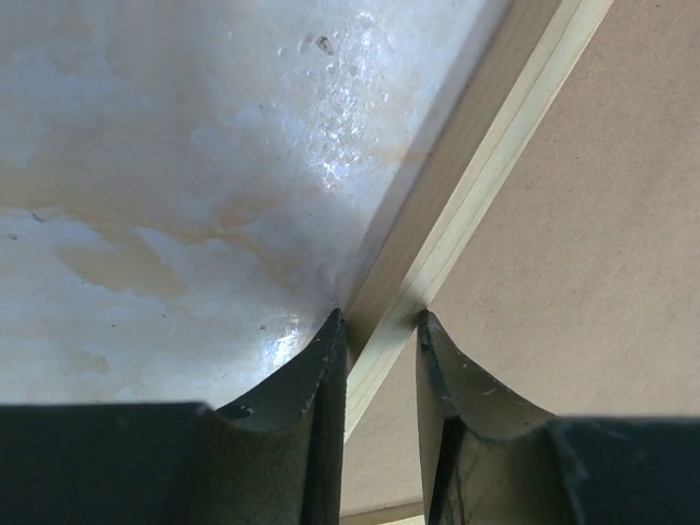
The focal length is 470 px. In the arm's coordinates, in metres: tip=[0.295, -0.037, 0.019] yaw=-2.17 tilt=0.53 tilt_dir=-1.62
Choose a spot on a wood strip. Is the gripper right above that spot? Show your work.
Wood strip: pixel (548, 26)
Going straight down, the gripper lands at: (384, 323)
Offset right in the image ≈ 0.040 m
Offset up in the image ≈ 0.083 m
Image right, in the arm's axes = (cos(yaw), sin(yaw)) = (cos(-2.17), sin(-2.17)) = (-0.564, -0.826)
Image up, in the arm's axes = (-sin(yaw), cos(yaw)) = (0.826, -0.564)
Move = offset right · image right + offset up · image up = 0.040 · (-0.564, -0.826) + 0.083 · (0.826, -0.564) = (0.046, -0.080) m
Goal = tip + move = (0.295, -0.037) + (0.046, -0.080) = (0.341, -0.117) m
Length of the move = √(0.046² + (-0.080)²) = 0.092 m
Lined up (within 0.02 m)? 0.092 ≥ 0.02, so no
